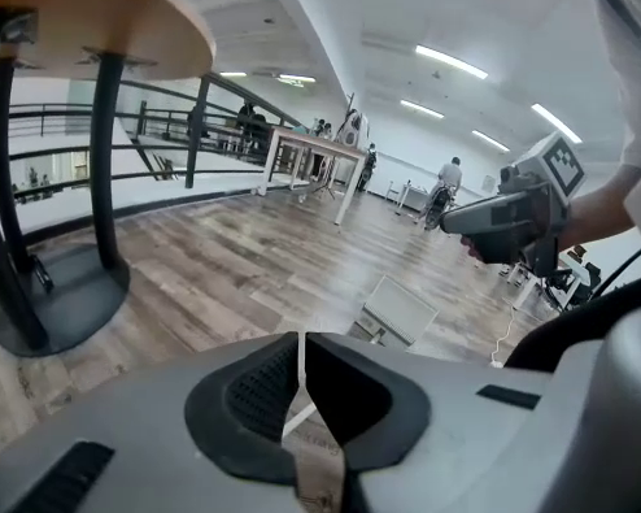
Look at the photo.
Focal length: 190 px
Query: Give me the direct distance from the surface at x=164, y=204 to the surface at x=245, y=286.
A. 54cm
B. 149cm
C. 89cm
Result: C.
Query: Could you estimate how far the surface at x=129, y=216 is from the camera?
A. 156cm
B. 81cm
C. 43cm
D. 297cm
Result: B.
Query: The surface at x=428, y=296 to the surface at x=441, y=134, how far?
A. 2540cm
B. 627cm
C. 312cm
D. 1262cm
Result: B.
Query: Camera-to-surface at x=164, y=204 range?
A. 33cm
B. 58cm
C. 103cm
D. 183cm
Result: C.
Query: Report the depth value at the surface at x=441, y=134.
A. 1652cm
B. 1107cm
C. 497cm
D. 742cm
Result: C.
